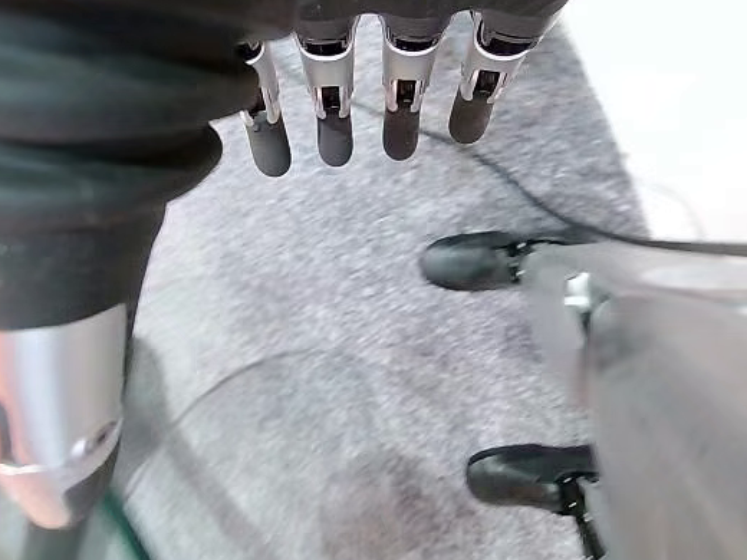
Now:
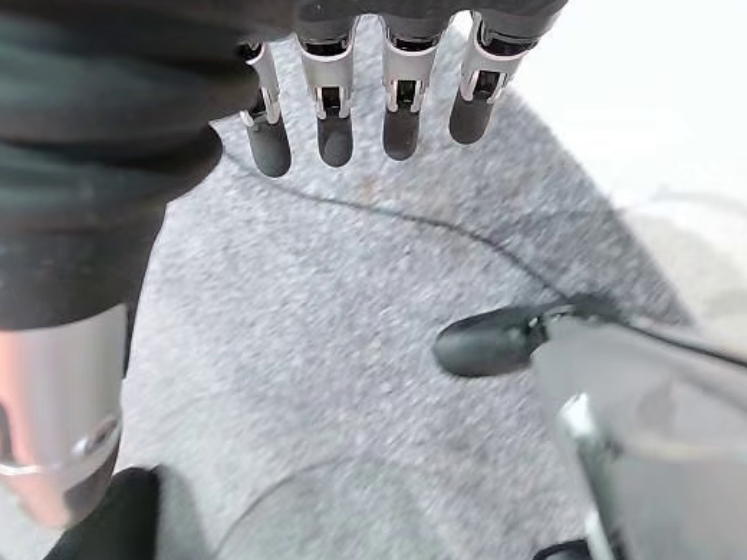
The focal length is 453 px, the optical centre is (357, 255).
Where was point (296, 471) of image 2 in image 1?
[267, 357]
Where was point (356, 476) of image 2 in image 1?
[324, 367]
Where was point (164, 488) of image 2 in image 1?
[133, 359]
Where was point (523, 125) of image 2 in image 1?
[557, 54]
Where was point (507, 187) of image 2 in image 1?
[527, 115]
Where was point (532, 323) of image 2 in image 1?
[520, 246]
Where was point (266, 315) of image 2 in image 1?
[262, 207]
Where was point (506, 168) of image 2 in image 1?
[530, 96]
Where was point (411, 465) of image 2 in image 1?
[377, 364]
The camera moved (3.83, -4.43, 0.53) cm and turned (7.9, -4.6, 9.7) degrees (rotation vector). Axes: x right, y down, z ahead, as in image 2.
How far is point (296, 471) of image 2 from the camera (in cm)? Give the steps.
Match in image 1: (267, 357)
Lens distortion: small
Corrected for the turn = (267, 357) rotated by (-7.9, 4.6, -9.7) degrees = (325, 435)
Parallax in y = 435 - 471 = -36 px
Pixels from centre = 435 - 255 = 180 px
Depth = (focal length * move down - pixels from centre * move ahead) / parallax = (453 * (-4.43) - 180 * 0.53) / (-36) = (-2006.79 - 95.4) / (-36) = -2102.19 / (-36) = 58.4 cm
